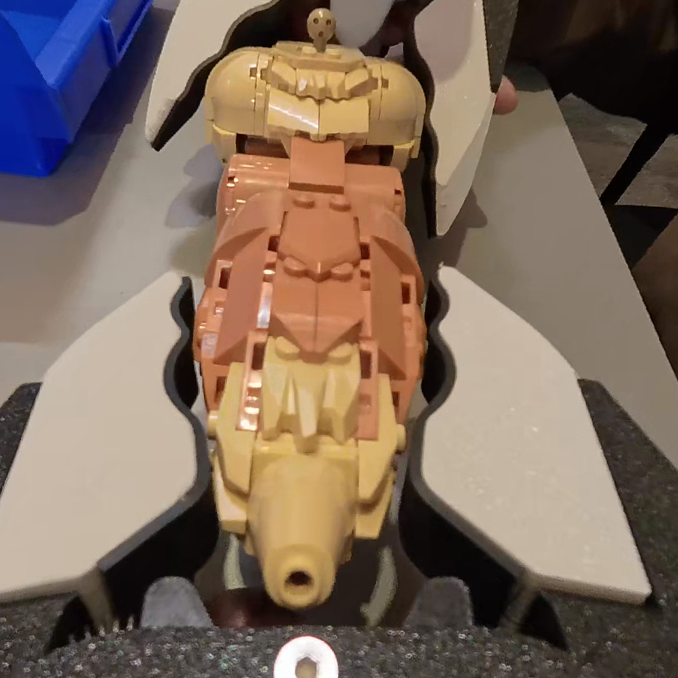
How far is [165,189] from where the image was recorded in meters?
0.240

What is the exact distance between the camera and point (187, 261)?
0.219m

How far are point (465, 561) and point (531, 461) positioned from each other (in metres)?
0.018

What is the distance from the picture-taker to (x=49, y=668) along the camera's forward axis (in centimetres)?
5.0

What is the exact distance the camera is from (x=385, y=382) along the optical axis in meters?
0.098

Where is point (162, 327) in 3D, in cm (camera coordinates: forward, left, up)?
(10.2, 3.5, 0.3)

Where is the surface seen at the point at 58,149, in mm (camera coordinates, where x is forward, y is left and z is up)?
(233, 131, 89)

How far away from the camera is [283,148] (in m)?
0.172

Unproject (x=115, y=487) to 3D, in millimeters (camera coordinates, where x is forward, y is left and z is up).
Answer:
(72, 31, -20)

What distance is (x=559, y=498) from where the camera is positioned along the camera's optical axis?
2.90 inches

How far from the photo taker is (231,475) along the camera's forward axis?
82 mm

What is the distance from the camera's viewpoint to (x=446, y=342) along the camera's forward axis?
0.330ft

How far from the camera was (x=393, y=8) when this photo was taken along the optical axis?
0.217 meters
